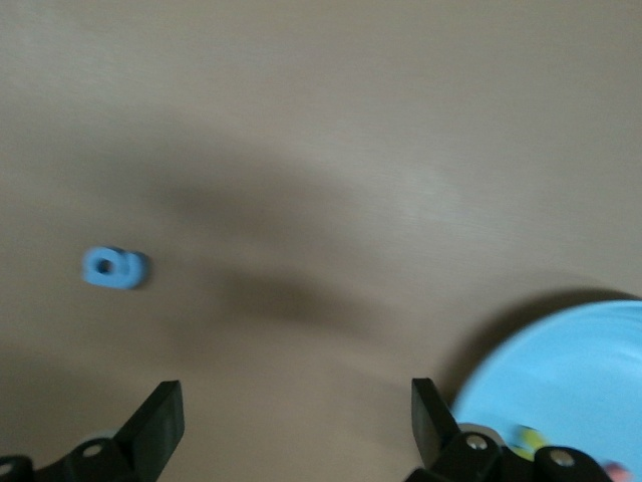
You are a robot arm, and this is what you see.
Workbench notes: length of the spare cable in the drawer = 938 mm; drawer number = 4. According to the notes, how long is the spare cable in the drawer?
The spare cable in the drawer is 938 mm long.
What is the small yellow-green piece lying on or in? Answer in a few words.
The round blue dish
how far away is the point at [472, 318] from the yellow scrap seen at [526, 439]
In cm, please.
~8 centimeters
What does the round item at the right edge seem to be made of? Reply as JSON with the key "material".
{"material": "plastic"}
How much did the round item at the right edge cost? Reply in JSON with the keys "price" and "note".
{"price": null, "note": "The price can't be told from the photo."}
